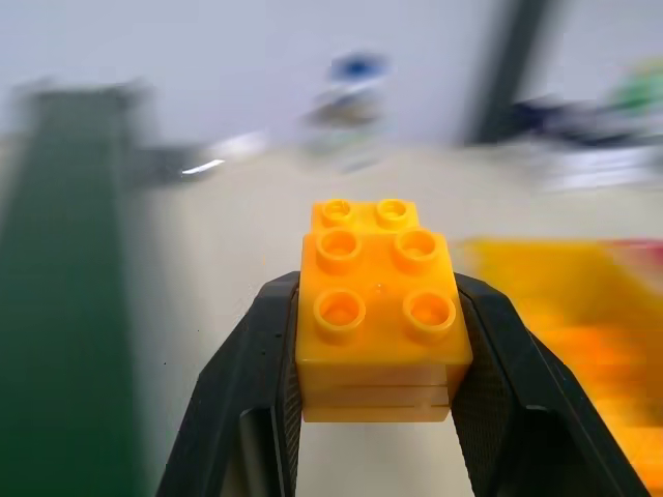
measured depth of the spot at <426, 235> (mm)	86
the block at <378, 331> depth (mm)	73
